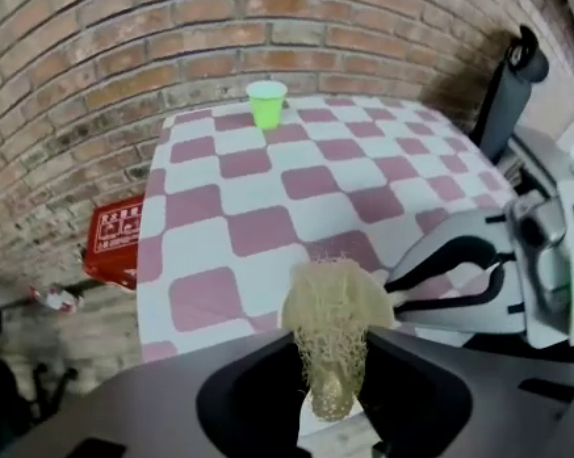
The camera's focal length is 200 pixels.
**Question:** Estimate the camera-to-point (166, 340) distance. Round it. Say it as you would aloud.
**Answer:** Eight inches.

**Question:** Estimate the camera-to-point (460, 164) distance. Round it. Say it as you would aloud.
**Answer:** Fourteen inches.

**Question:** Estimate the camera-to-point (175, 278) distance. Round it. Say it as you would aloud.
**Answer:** Nine inches.

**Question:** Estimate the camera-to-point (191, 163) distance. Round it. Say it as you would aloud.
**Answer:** Thirteen inches.

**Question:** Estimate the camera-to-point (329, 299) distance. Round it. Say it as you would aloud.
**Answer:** Three inches.

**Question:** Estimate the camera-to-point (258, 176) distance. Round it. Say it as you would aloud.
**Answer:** Twelve inches.

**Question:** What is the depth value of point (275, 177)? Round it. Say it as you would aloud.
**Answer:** Twelve inches.

